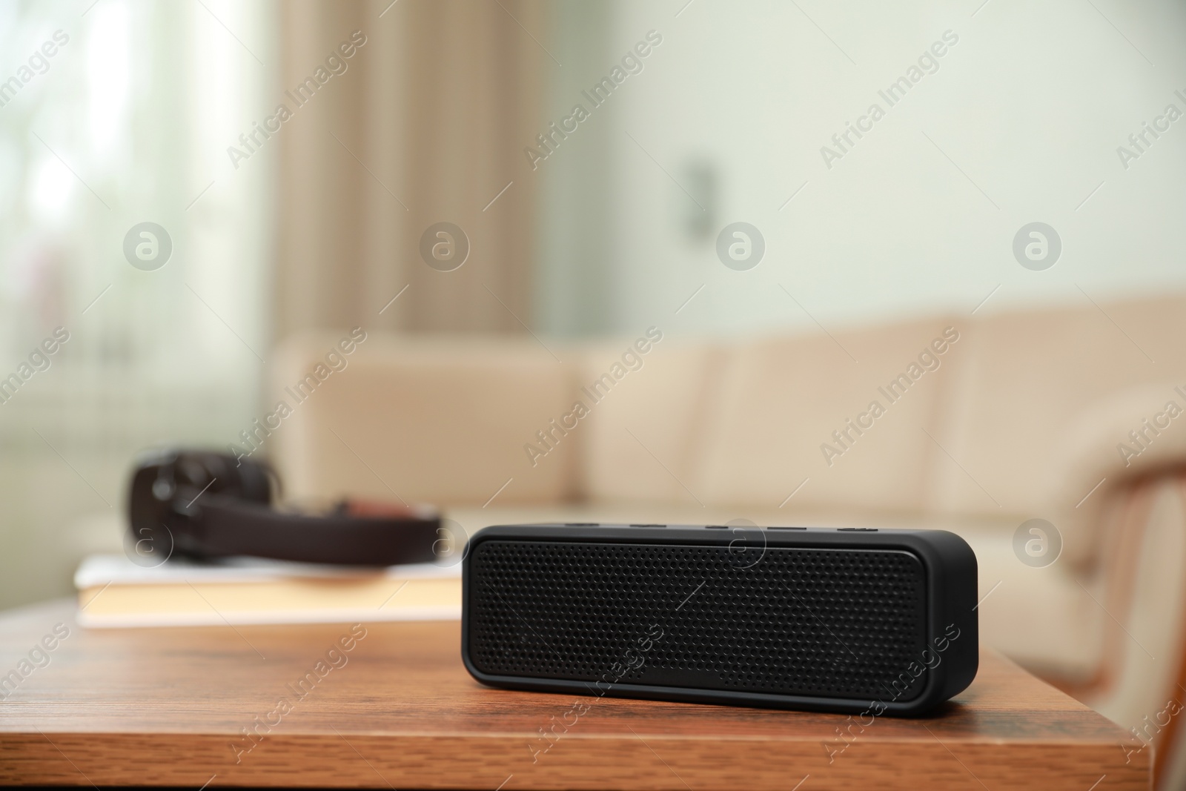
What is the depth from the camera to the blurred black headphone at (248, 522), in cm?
140.5
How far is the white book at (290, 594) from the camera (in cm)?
138.6
